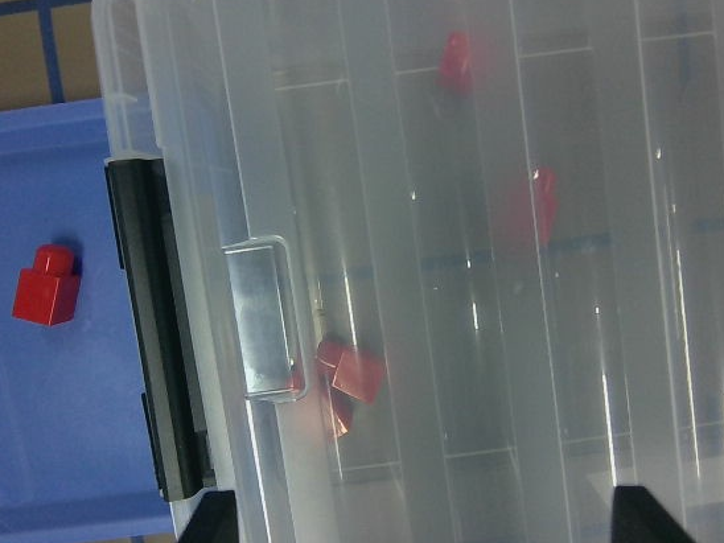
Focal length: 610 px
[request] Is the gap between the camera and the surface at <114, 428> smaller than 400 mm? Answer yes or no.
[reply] no
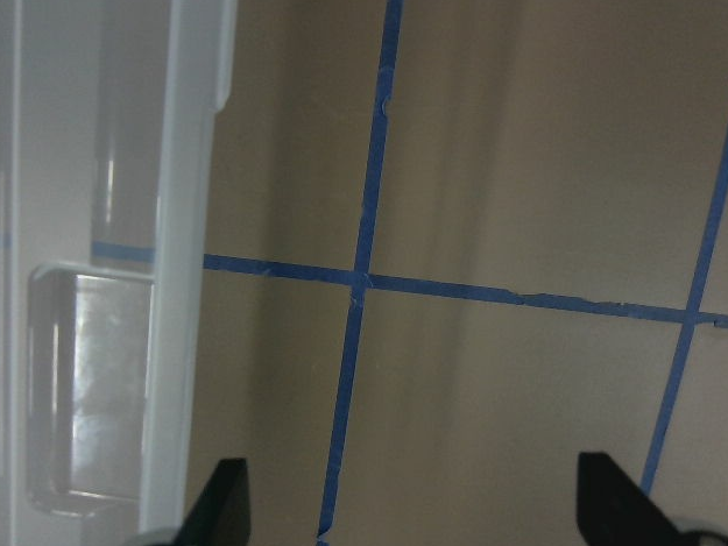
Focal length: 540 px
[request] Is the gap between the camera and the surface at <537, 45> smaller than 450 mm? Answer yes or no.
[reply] yes
